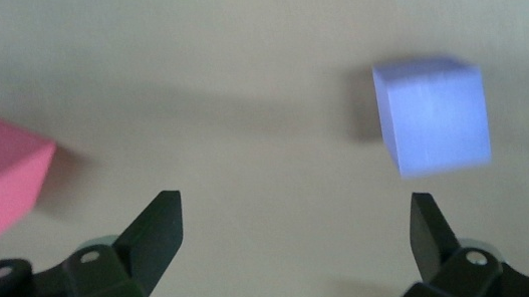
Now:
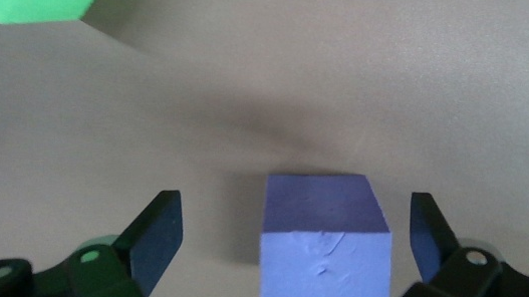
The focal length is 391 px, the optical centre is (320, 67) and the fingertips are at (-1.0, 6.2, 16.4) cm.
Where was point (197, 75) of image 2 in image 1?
[306, 4]
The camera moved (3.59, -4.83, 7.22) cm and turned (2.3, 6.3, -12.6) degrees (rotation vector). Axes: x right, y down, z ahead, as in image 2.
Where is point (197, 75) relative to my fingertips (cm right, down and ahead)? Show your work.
Match in image 1: (306, 4)
Lens distortion: small
With the camera's turn undone = (306, 4) rotated by (-2.3, -6.3, 12.6) degrees = (276, 13)
Disparity in x = 276 - 197 = 79 px
Pixels from centre = 276 - 320 = -44 px
Depth = (focal length · move right - pixels from centre · move ahead) / disparity = (391 · 3.59 - (-44) · 7.22) / 79 = (1403.69 - (-317.68)) / 79 = 1721.37 / 79 = 21.8 cm
Right of the camera = (x - centre x) · depth / focal length = (197 - 320) · 21.8 / 391 = -6.9 cm
Down from the camera = (y - centre y) · depth / focal length = (75 - 67) · 21.8 / 391 = 0.4 cm
From the fingertips = (right, down, depth) - fingertips = (-6.9, 0.4, 21.8) - (-1.0, 6.2, 16.4) = (-5.9, -5.8, 5.4) cm
Would the fingertips close on that exact spot? no
